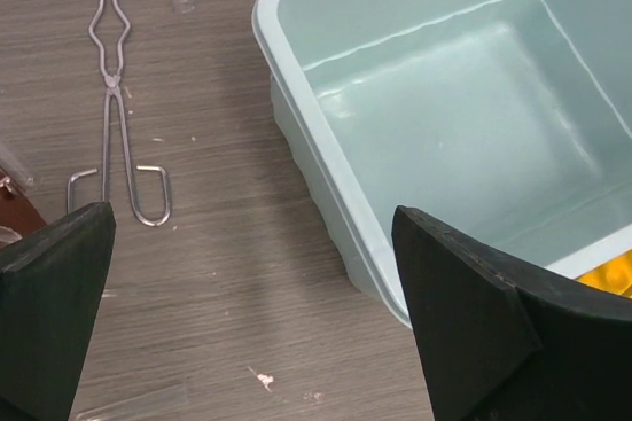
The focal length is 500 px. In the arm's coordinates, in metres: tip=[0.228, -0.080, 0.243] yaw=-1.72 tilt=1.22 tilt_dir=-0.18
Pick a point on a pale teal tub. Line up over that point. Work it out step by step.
Pale teal tub: pixel (505, 53)
Spot straight below the gripper: (227, 284)
Gap right in the picture ~ 0.247 m
Gap up in the picture ~ 0.203 m
Picture right, in the arm's axes = (cos(yaw), sin(yaw)) = (cos(-1.72), sin(-1.72)) = (-0.149, -0.989)
Picture up, in the arm's axes = (-sin(yaw), cos(yaw)) = (0.989, -0.149)
Move = gap right * picture right + gap up * picture up = 0.247 * (-0.149, -0.989) + 0.203 * (0.989, -0.149) = (0.164, -0.275) m
New position = tip + move = (0.228, -0.080) + (0.164, -0.275) = (0.392, -0.355) m
Length of the move = sqrt(0.164**2 + (-0.275)**2) = 0.320 m
Lined up already (within 0.02 m)? 0.320 >= 0.02, so no
